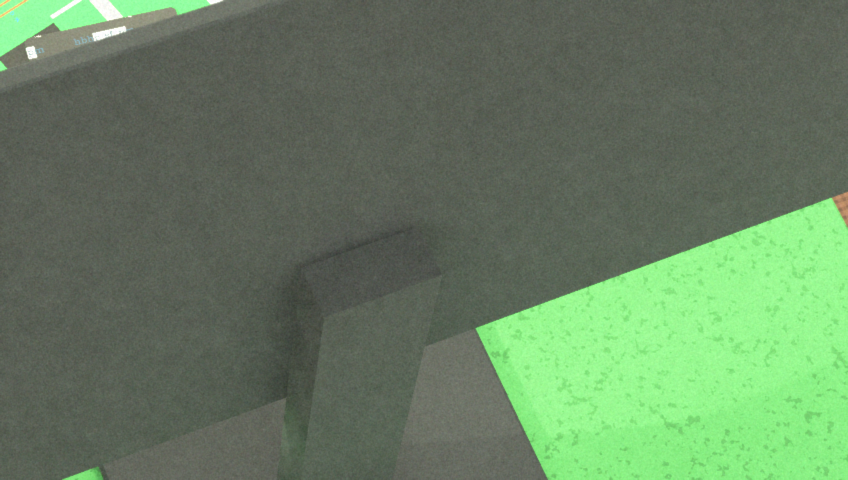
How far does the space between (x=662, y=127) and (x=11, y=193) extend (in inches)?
12.72

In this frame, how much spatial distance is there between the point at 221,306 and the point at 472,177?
12.1cm

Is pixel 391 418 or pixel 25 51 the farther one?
pixel 25 51

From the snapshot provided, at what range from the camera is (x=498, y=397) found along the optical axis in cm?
127.0

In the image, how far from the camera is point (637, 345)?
4.275ft

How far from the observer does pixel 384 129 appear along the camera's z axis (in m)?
0.913

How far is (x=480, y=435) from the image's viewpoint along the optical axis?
1.259 metres

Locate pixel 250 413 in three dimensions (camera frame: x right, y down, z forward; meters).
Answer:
(-0.093, 0.093, 1.252)

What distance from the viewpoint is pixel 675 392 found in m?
1.293

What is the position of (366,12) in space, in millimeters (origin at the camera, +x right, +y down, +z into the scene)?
(-20, -80, 823)

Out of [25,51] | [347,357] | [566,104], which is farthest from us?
[25,51]

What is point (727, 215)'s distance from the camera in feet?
3.824

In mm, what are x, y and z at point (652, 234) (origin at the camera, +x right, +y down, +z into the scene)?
(112, -3, 1144)

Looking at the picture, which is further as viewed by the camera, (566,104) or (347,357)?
(347,357)

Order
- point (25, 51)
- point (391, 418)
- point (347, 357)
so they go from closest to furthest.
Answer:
point (347, 357)
point (391, 418)
point (25, 51)

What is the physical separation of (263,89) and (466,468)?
45.3 centimetres

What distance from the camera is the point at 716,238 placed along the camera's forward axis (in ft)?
3.900

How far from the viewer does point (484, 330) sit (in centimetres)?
129.8

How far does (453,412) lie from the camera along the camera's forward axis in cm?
126.4

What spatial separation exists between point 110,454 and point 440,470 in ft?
0.716

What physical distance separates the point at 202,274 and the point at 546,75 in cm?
16.4

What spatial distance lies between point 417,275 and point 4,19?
1.298 feet

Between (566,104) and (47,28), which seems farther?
(47,28)
